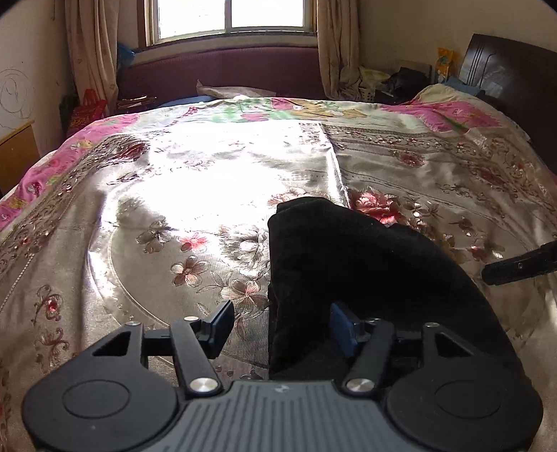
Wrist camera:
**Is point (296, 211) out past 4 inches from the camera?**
Yep

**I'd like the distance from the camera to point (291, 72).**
Approximately 70.4 inches

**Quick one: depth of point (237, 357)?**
Approximately 7.5 inches

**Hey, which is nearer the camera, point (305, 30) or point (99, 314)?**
Point (99, 314)

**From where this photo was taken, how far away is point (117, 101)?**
Approximately 64.6 inches

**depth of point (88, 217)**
Approximately 12.7 inches

